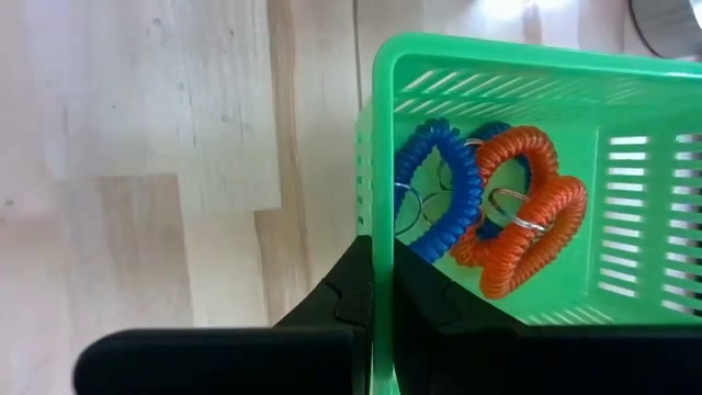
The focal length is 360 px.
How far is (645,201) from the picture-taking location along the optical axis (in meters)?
0.18

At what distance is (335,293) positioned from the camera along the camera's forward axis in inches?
2.77

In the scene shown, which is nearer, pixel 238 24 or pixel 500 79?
pixel 500 79

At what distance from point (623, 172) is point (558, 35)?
0.360 ft

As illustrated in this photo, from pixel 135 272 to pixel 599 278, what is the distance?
23.6 cm

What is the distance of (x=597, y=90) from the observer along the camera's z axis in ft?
0.40

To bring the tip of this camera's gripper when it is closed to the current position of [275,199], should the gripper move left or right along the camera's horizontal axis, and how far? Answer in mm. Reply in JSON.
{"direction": "left", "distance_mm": 44}

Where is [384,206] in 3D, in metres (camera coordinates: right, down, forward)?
(0.008, 0.003, 0.084)

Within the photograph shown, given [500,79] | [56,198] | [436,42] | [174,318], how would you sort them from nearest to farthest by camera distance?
[436,42], [500,79], [56,198], [174,318]

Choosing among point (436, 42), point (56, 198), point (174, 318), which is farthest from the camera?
point (174, 318)

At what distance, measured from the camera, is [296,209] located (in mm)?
172

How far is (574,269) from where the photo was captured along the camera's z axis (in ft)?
0.66

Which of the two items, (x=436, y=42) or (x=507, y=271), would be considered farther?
(x=507, y=271)

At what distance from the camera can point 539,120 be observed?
0.18 meters

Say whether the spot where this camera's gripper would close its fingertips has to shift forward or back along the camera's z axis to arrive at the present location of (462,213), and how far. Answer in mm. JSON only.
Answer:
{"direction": "forward", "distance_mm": 26}

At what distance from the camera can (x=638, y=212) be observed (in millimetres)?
184

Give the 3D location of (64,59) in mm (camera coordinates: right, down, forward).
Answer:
(-105, -50, 130)

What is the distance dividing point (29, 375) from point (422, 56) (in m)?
0.18

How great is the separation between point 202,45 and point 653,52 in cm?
33.9

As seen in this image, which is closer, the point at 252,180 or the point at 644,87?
the point at 644,87

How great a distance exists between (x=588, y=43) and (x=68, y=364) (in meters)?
0.35

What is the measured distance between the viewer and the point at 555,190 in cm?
15.6

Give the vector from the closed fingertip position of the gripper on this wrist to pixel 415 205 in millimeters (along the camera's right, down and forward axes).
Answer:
(20, -14, 53)

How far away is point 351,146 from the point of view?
0.18 m

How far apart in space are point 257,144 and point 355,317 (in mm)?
118

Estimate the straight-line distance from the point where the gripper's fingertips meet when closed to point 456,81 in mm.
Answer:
60

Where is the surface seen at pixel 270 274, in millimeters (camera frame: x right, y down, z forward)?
(-37, 37, 169)
